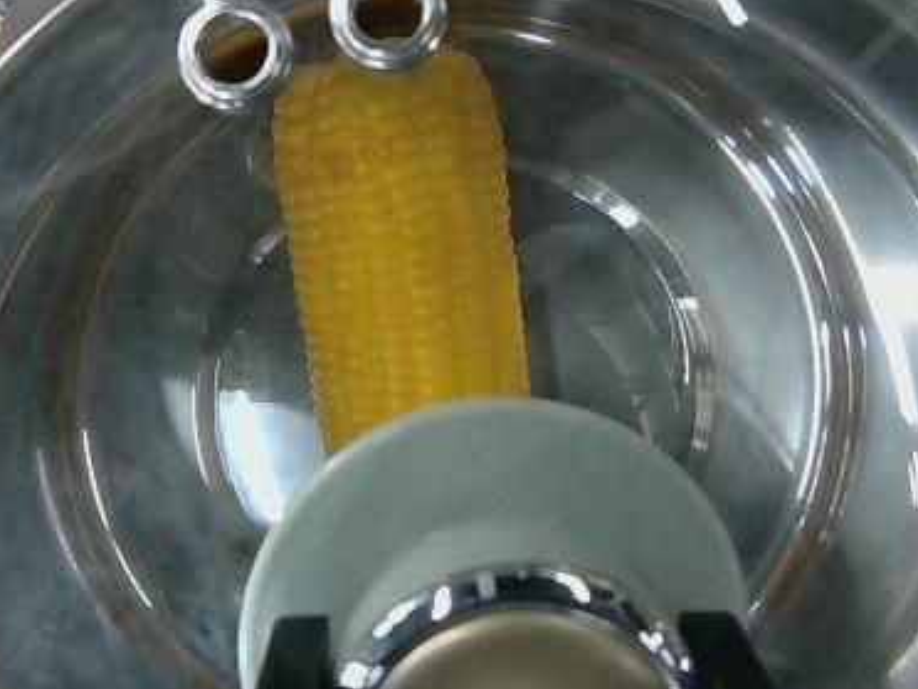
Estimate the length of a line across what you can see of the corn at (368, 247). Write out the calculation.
True size ≈ 4.7 cm
Opposite edges: (293, 261), (507, 224)
Size in the image = √((507 - 293)² + (261 - 224)²) = 217 px
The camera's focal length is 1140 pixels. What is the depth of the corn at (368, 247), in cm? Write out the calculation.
Distance = focal length × true size / size in the image = 1140 × 4.7 / 217 = 24.7 cm
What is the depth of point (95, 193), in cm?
21.8
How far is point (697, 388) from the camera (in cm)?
29.8
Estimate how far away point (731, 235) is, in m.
0.28
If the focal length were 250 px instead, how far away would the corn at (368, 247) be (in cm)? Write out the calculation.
Distance = focal length × true size / size in the image = 250 × 4.7 / 217 = 5.4 cm
